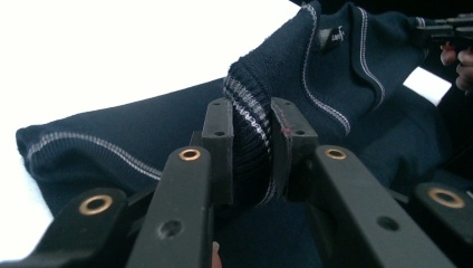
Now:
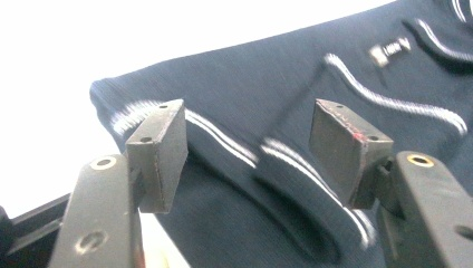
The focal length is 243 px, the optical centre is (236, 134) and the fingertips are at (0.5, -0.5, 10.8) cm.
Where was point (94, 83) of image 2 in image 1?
[19, 131]
